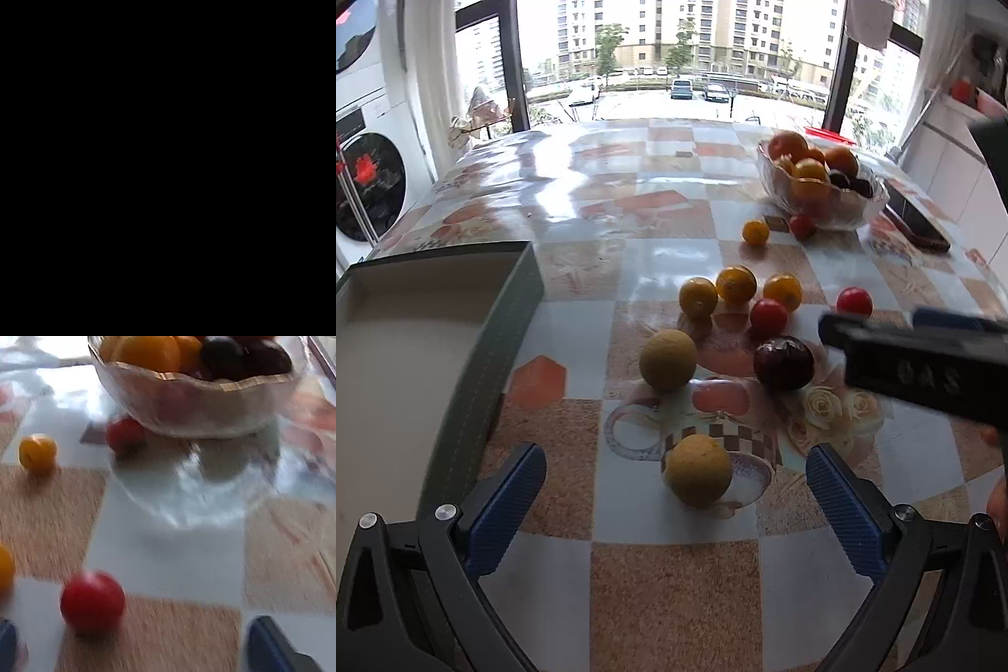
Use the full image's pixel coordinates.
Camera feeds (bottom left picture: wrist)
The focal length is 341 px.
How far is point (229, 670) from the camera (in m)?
0.11
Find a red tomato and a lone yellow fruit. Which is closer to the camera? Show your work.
Red tomato: pixel (92, 602), depth ≈ 11.1 cm
Lone yellow fruit: pixel (38, 452), depth ≈ 16.0 cm
Comparison: 11.1 < 16.0
Answer: red tomato
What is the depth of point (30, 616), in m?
0.13
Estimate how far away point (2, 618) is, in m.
0.13
